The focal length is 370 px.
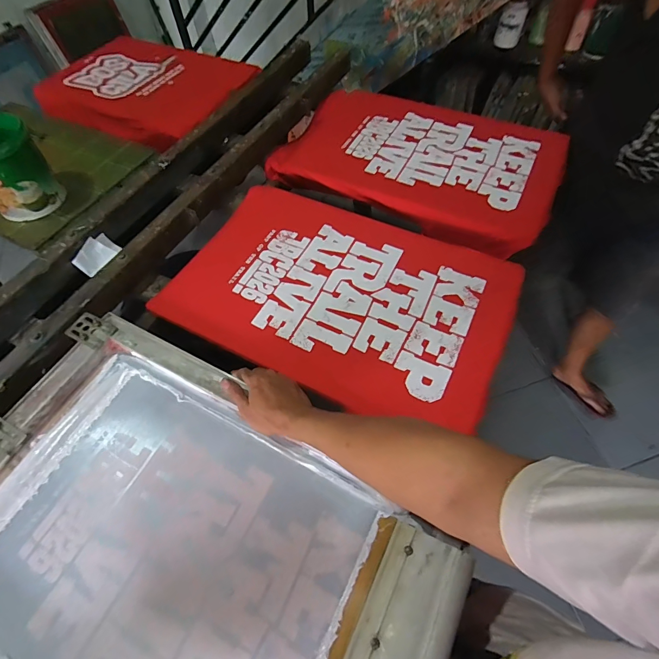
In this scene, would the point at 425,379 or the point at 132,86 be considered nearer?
the point at 425,379

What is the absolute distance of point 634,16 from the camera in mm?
707

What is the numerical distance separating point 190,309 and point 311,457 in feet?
1.177

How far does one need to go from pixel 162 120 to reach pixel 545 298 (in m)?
1.648

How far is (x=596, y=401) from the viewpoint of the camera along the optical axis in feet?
4.591

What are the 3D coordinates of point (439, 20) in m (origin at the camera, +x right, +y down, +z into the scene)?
(0.415, -1.162, 1.393)

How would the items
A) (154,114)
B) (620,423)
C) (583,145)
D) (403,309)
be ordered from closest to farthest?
(403,309), (583,145), (154,114), (620,423)

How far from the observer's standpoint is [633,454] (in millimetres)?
1494

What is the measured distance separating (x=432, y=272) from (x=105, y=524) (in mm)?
668

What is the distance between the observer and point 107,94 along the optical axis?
1118 mm

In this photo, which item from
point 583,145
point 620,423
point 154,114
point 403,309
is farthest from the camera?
point 620,423

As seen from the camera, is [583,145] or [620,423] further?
[620,423]

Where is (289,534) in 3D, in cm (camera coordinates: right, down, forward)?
(-5.3, 27.4, 49.5)

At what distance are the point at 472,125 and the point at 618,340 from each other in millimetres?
1135

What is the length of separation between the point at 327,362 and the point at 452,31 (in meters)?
1.512

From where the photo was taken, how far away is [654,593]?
184 mm

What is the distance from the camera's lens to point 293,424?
19.15 inches

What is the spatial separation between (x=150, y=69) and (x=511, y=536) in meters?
1.521

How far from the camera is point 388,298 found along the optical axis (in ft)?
2.262

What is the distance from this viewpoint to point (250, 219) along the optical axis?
32.41 inches

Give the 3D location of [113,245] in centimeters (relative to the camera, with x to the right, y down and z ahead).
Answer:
(-46.9, -18.3, 80.4)

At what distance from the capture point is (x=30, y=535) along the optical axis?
503mm

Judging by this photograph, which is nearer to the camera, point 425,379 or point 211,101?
point 425,379
